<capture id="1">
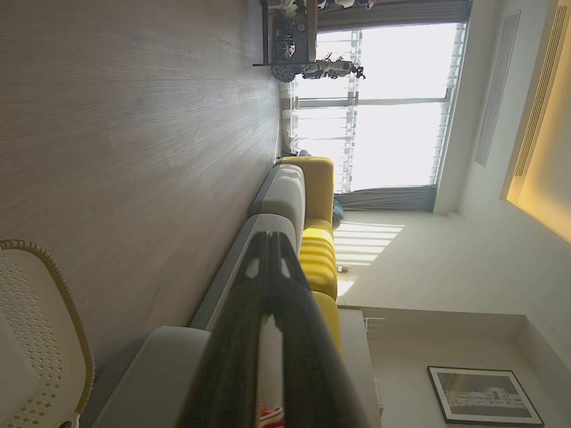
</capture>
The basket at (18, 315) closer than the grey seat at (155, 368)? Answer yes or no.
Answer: yes
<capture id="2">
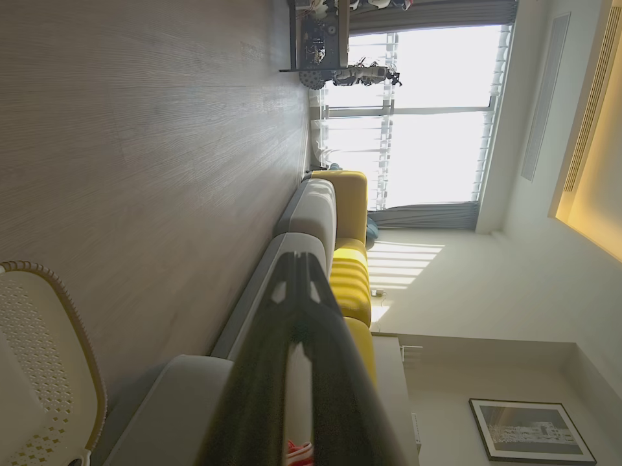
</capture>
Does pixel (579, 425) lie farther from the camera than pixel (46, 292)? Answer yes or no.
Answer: yes
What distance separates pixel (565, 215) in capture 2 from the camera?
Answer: about 3.187 meters
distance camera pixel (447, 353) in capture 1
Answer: about 2.428 meters
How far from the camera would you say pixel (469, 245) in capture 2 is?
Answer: about 3.838 meters
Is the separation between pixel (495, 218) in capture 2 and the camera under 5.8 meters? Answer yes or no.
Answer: yes
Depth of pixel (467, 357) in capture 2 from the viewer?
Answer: about 2.524 meters
